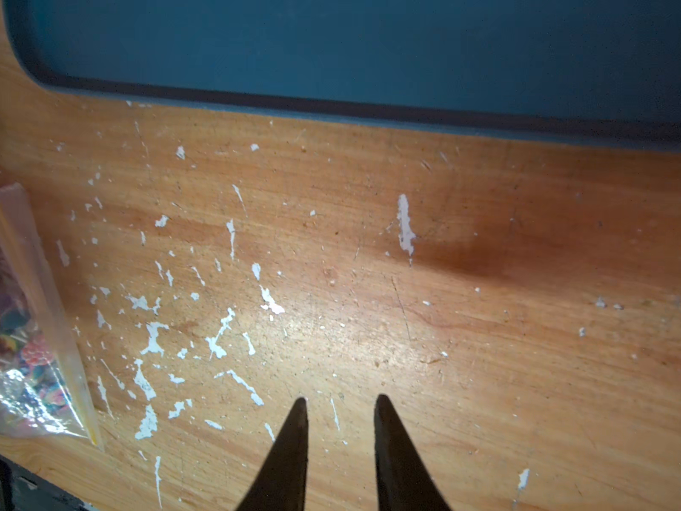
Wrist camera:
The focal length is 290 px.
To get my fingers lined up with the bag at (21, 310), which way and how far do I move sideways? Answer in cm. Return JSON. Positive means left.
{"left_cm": 24.8}

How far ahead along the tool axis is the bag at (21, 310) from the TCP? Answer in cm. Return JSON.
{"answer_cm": 11.1}

